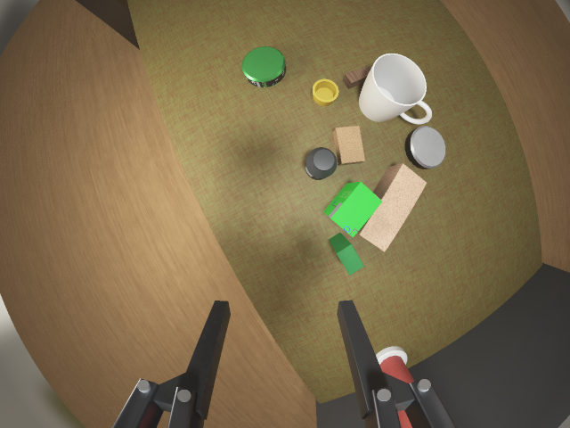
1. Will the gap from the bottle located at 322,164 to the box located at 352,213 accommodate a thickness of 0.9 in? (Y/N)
Y.
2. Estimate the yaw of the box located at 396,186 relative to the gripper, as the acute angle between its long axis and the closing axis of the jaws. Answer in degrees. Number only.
57
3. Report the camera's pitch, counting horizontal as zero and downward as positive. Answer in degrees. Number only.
83
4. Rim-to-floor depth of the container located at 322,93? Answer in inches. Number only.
1.0
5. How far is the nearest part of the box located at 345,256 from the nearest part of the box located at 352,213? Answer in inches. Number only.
0.4
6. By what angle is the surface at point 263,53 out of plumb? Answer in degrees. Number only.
90
